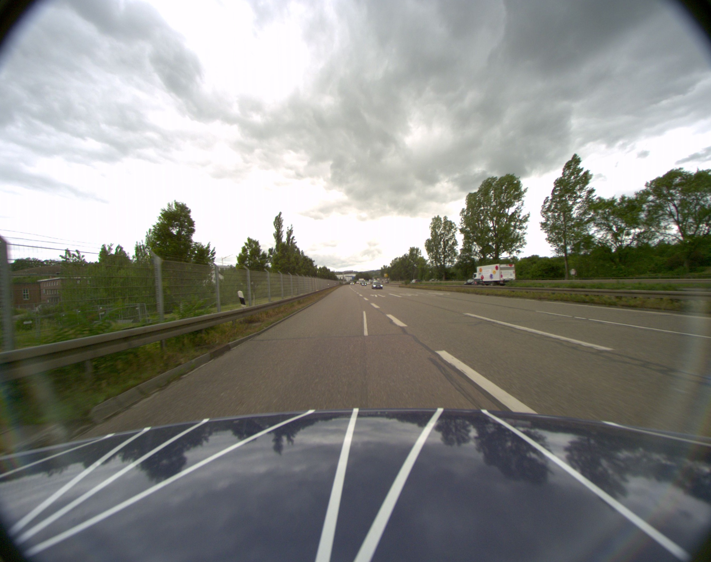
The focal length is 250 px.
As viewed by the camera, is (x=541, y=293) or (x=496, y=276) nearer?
(x=541, y=293)

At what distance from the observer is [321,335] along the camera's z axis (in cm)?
780

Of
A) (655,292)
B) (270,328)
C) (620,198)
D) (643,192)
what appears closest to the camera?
(270,328)

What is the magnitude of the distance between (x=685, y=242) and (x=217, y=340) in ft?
139

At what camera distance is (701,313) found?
15.3ft

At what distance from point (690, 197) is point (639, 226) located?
4.26 m

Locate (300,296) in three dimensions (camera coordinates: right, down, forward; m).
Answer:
(-4.08, 0.91, 17.97)

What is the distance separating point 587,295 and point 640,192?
3056 centimetres

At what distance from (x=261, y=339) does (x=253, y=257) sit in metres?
11.8

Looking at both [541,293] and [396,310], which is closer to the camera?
[396,310]

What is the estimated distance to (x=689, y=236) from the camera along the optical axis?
2572 cm

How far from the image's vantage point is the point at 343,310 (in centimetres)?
1401

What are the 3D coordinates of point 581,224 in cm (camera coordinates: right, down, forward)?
(3233, -856, 3594)

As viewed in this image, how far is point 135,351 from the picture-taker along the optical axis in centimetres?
408

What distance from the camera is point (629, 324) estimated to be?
7961mm

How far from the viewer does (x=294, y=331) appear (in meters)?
8.72

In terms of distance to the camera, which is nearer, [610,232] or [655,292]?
[655,292]

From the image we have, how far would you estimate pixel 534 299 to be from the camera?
1580 centimetres

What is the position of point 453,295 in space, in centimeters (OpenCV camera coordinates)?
(826, 103, 2144)

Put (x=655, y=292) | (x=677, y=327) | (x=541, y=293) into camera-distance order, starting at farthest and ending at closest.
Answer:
(x=541, y=293) > (x=655, y=292) > (x=677, y=327)

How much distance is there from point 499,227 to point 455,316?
5013 centimetres

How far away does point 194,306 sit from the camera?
6.75 metres

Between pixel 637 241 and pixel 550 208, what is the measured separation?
37.6 ft
